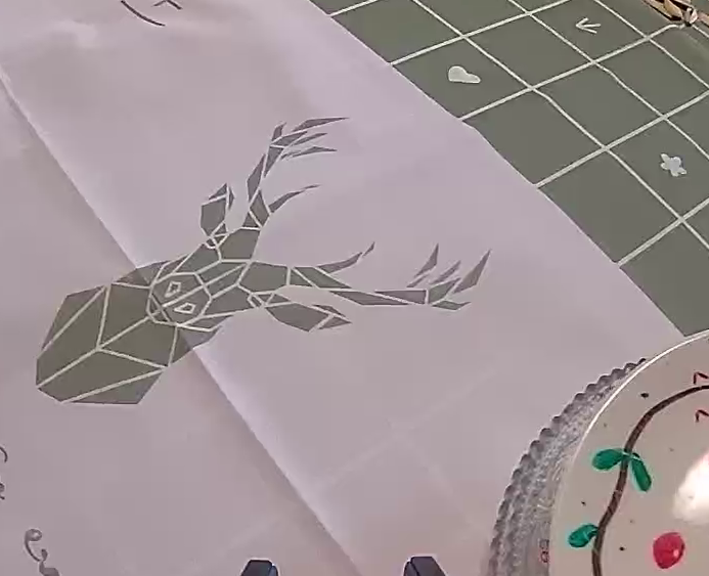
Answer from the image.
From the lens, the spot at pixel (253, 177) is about 29.7 cm away.
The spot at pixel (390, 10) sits 37.6 cm from the camera.
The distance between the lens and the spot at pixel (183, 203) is 28.5 cm.
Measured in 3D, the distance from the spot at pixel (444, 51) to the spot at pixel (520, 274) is 13.5 cm.
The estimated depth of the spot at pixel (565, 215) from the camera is 30.4 cm.
